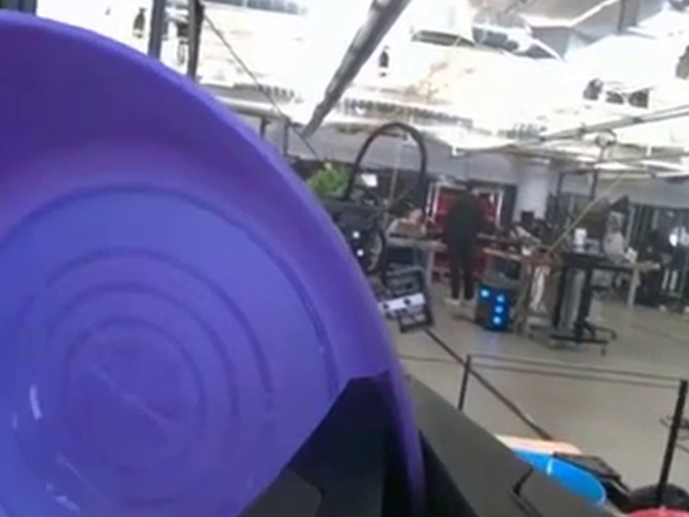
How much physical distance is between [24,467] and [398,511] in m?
0.101

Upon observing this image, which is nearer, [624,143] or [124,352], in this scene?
[124,352]

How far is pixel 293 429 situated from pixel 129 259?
0.160 ft

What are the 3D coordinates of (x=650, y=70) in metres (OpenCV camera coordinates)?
(2.157, -1.321, 5.009)

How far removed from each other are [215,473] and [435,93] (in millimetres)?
5163

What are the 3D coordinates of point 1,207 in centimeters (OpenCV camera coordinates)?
(-7.1, -1.1, 13.9)

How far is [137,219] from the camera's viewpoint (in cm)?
13.9

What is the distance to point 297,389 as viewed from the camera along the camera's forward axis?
137mm

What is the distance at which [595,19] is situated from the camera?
4.925 meters

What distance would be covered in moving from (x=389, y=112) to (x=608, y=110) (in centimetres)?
158.4

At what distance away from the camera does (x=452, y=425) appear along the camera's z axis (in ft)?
0.276

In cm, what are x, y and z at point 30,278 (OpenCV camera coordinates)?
(-6.7, 0.4, 14.2)

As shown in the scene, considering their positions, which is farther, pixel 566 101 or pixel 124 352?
pixel 566 101

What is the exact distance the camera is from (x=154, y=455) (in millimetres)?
143

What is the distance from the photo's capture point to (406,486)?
0.082 metres

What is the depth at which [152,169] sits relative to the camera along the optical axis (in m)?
0.134

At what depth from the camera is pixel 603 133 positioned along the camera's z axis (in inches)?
202.68

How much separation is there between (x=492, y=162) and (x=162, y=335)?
536.1 centimetres

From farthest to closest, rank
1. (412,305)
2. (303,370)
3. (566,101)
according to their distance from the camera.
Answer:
(566,101), (412,305), (303,370)

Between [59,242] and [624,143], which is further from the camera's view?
[624,143]

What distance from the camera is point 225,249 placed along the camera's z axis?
137 millimetres

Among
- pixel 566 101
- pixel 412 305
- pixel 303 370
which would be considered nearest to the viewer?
pixel 303 370

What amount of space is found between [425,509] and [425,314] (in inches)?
22.15
